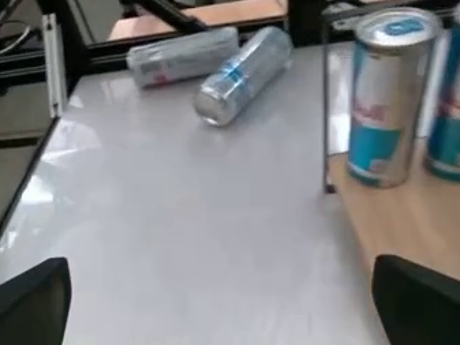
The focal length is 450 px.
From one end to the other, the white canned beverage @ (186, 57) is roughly 15.4 cm.
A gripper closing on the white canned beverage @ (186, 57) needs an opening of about 5.5 cm.
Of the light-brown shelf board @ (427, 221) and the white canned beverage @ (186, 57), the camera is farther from the white canned beverage.
